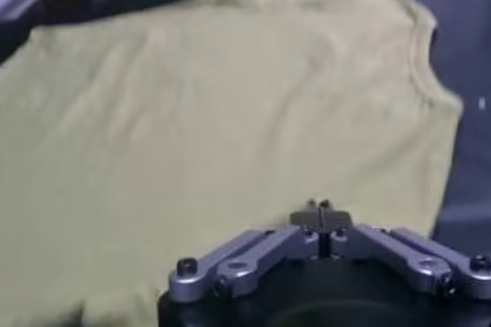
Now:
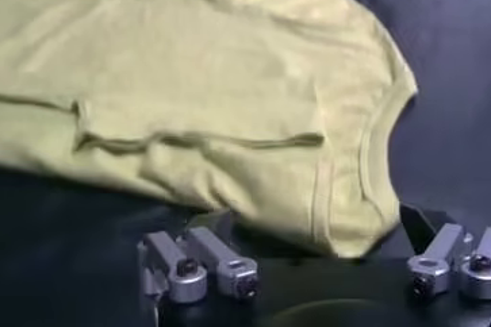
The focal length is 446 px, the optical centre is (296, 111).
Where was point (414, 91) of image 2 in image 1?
[434, 25]
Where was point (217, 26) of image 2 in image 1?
[254, 24]
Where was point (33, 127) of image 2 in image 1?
[157, 139]
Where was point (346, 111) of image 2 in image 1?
[388, 55]
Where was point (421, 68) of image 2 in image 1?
[432, 7]
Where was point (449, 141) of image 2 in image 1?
[474, 53]
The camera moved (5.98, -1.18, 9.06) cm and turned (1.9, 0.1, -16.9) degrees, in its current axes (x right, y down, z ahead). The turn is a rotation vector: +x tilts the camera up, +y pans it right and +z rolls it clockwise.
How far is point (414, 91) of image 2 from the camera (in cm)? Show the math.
Same point in image 1: (434, 25)
Lens distortion: small
Corrected for the turn = (434, 25) rotated by (-1.9, -0.1, 16.9) degrees = (449, 83)
Disparity in x = 449 - 414 = 35 px
Pixels from centre = 449 - 296 = 153 px
Depth = (focal length × move right - pixels from centre × move ahead) / disparity = (446 × 5.98 - 153 × 9.06) / 35 = (2667.08 - 1386.18) / 35 = 1280.9 / 35 = 36.6 cm
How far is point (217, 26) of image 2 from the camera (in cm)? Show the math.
Same point in image 1: (254, 24)
Lens distortion: small
Corrected for the turn = (254, 24) rotated by (-1.9, -0.1, 16.9) degrees = (278, 31)
Disparity in x = 278 - 217 = 61 px
Pixels from centre = 278 - 296 = -18 px
Depth = (focal length × move right - pixels from centre × move ahead) / disparity = (446 × 5.98 - (-18) × 9.06) / 61 = (2667.08 - (-163.08)) / 61 = 2830.16 / 61 = 46.4 cm
